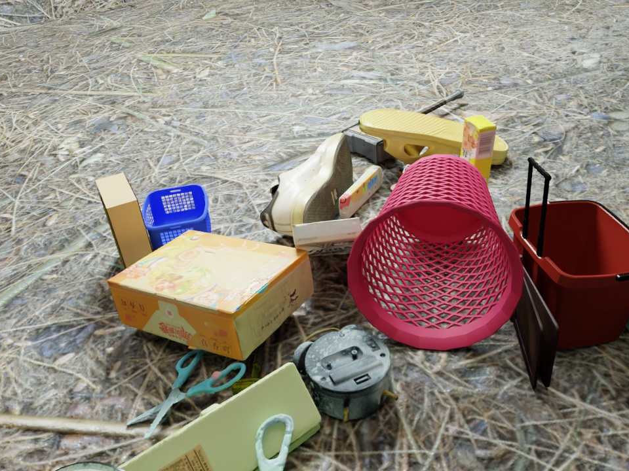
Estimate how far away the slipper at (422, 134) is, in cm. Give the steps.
Edge pixels: (359, 128), (508, 147)
Real span parallel to the image plane ≈ 25.5 cm
Apparent span = sqrt((508 - 359)^2 + (147 - 128)^2) = 150 px
Focal length ≈ 600 px
Depth = focal length * real span / apparent span = 600 * 25.5 / 150 = 102.0 cm
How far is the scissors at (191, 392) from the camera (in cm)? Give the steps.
Edge pixels: (136, 423), (236, 362)
Real span parallel to the image plane ≈ 12.6 cm
Apparent span = sqrt((236 - 136)^2 + (423 - 362)^2) = 117 px
Depth = focal length * real span / apparent span = 600 * 12.6 / 117 = 64.6 cm
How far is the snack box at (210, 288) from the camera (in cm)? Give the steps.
Edge pixels: (111, 277), (298, 308)
Real span parallel to the image plane ≈ 22.6 cm
Apparent span = sqrt((298 - 111)^2 + (308 - 277)^2) = 190 px
Depth = focal length * real span / apparent span = 600 * 22.6 / 190 = 71.4 cm
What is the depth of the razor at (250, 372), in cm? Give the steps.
Edge pixels: (265, 342), (235, 394)
Real span parallel to the image plane ≈ 6.7 cm
Apparent span = sqrt((265 - 235)^2 + (394 - 342)^2) = 60 px
Depth = focal length * real span / apparent span = 600 * 6.7 / 60 = 67.0 cm
